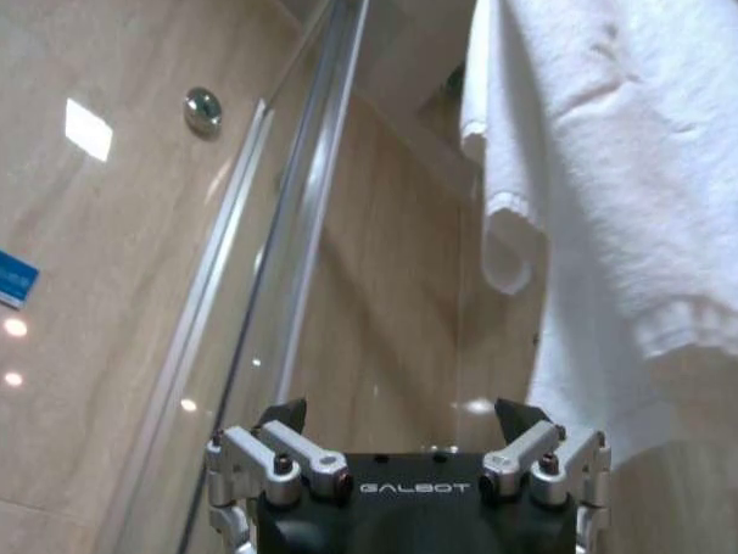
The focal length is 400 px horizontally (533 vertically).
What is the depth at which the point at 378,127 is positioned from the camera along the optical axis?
1424 mm

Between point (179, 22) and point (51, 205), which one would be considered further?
point (179, 22)

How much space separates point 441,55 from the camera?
4.121ft

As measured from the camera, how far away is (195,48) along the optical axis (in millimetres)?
1034

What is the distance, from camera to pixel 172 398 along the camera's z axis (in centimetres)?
73.6

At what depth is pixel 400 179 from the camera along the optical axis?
1427mm

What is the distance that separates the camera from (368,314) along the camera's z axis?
45.80 inches

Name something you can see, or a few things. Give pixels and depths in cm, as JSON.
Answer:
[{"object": "white towel", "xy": [621, 163], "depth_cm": 22.4}]

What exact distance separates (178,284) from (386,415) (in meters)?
0.586

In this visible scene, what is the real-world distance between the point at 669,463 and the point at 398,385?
25.30 inches

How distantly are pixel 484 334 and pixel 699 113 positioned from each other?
1062 mm

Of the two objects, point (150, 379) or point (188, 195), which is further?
point (188, 195)

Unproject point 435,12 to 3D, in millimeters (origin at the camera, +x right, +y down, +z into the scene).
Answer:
(199, -584, 1173)

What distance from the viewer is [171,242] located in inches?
33.67

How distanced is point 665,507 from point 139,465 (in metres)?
0.958

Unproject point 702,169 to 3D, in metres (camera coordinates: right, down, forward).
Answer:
(0.210, -0.050, 0.242)

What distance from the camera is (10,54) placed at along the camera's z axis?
774 millimetres

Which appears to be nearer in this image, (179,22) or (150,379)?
(150,379)
